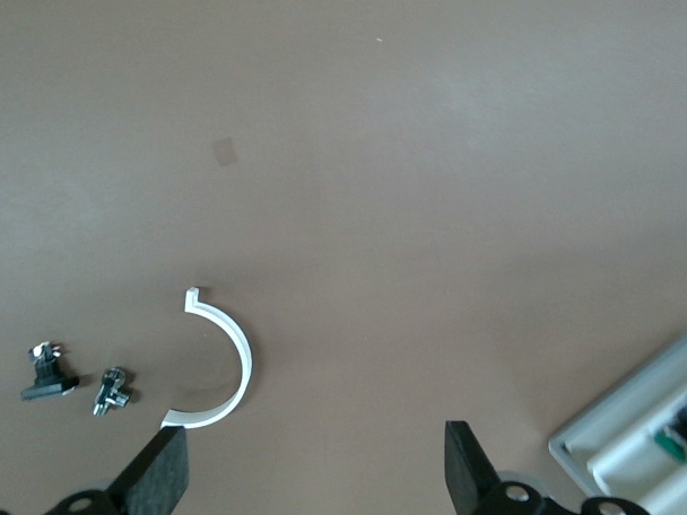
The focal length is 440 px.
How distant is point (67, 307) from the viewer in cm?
53.6

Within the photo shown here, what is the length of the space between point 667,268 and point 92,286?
2.360ft

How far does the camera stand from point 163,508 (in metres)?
0.130

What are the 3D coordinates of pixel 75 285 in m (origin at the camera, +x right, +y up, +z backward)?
(-0.328, -0.034, -0.532)

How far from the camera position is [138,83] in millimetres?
497

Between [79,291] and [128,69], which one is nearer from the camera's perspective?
[128,69]

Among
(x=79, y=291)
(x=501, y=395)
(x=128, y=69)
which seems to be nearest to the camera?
(x=128, y=69)

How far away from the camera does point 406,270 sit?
54.0 cm

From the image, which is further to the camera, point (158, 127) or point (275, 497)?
point (275, 497)

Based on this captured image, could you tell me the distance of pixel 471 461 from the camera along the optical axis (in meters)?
0.119

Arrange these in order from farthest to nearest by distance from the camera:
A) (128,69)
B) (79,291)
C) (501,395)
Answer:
1. (501,395)
2. (79,291)
3. (128,69)

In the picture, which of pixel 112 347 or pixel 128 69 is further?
pixel 112 347

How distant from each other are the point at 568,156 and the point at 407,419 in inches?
15.25

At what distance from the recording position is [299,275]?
538 mm

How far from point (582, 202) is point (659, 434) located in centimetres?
27.9

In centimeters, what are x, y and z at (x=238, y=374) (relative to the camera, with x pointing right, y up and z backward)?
(-13.4, -15.0, -55.7)

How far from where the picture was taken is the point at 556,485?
0.595 metres

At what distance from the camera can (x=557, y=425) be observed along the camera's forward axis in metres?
0.580

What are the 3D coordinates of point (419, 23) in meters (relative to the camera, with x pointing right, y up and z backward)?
(0.086, 0.264, -0.497)

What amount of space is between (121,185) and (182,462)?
451mm

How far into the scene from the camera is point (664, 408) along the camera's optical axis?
48.7 cm

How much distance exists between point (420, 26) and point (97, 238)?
0.451 meters

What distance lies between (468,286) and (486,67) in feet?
0.848
